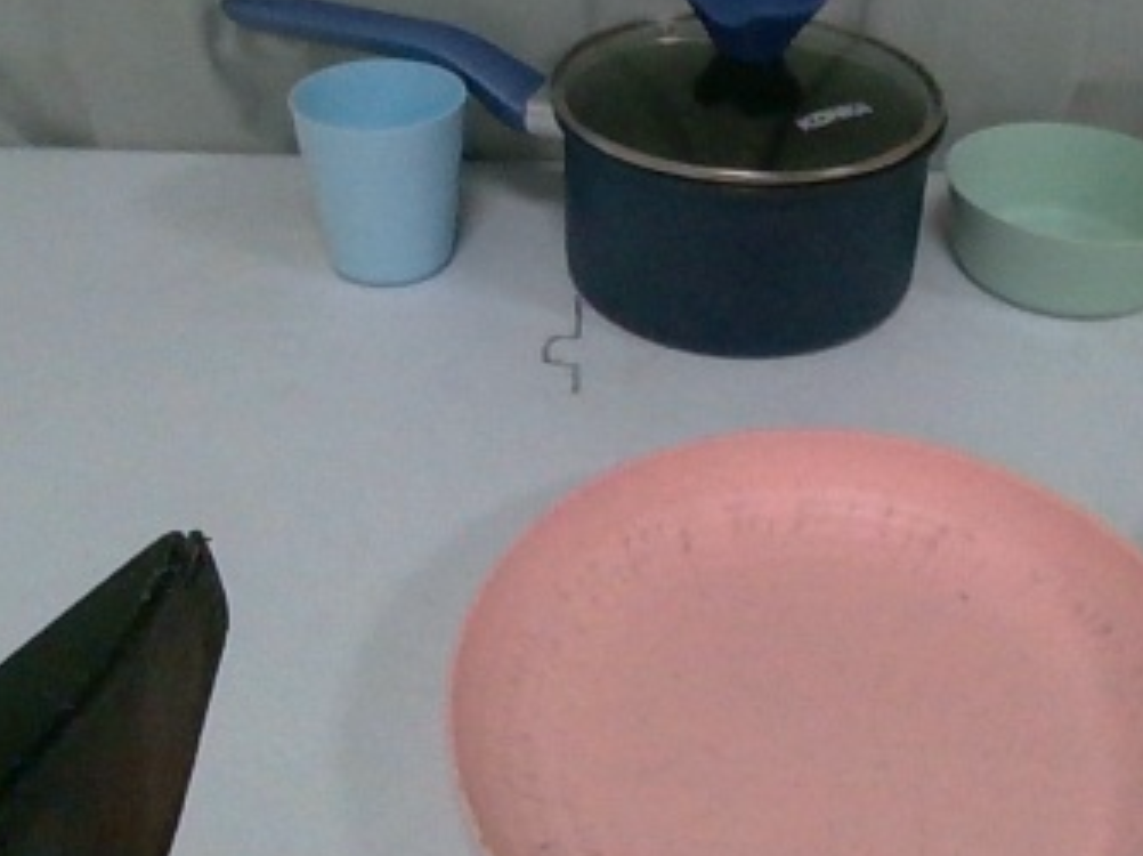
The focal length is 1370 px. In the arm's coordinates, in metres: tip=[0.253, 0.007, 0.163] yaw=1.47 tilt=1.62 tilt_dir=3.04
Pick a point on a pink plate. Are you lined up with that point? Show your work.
Pink plate: pixel (860, 737)
Spot straight below the gripper: below the picture
Gap right in the picture: about 0.075 m
Gap up in the picture: about 0.221 m
Picture right, in the arm's axes = (cos(yaw), sin(yaw)) = (cos(1.47), sin(1.47)) = (0.101, 0.995)
Picture up, in the arm's axes = (-sin(yaw), cos(yaw)) = (-0.995, 0.101)
Move = gap right * picture right + gap up * picture up = 0.075 * (0.101, 0.995) + 0.221 * (-0.995, 0.101) = (-0.212, 0.097) m
New position = tip + move = (0.253, 0.007) + (-0.212, 0.097) = (0.041, 0.104) m
Length of the move = sqrt((-0.212)^2 + 0.097^2) = 0.233 m
Lined up (within 0.02 m)? 0.233 >= 0.02, so no
